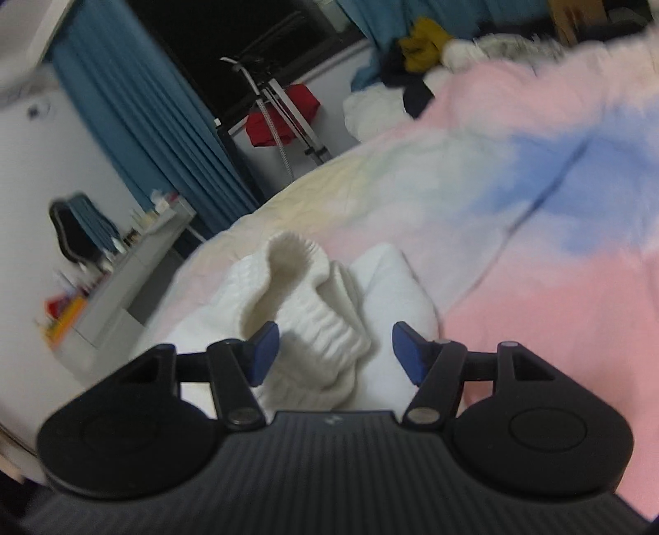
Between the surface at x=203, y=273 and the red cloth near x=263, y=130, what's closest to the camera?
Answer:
The surface at x=203, y=273.
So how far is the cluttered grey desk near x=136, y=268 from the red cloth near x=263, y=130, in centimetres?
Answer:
96.8 cm.
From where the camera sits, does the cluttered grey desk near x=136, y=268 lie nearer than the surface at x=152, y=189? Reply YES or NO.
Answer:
YES.
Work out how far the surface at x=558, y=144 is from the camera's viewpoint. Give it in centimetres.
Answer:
26.2 cm.
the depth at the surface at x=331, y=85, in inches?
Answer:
56.7 in.
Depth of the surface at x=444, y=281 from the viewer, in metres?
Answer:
0.250 m.
